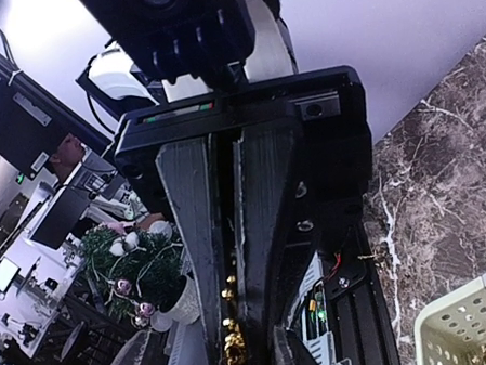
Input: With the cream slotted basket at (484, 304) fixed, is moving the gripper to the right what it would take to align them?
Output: Yes.
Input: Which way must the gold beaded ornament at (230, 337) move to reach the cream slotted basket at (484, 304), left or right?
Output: right
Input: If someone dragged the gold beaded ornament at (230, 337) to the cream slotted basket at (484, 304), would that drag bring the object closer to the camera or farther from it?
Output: farther
